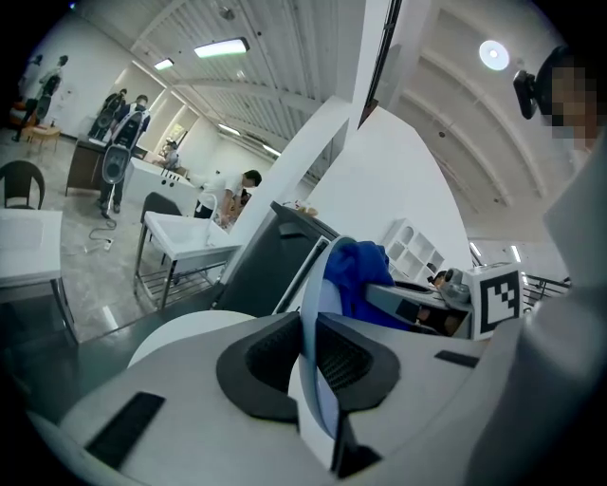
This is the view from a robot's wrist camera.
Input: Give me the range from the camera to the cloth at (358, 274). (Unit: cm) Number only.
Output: 17.1
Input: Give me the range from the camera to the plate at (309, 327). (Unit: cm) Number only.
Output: 9.5
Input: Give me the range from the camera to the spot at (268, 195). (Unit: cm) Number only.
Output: 123.0
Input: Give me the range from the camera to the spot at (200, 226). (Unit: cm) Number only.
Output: 109.5
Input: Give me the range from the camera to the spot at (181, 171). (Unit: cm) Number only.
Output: 298.1
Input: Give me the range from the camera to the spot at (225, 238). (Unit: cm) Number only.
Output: 119.7
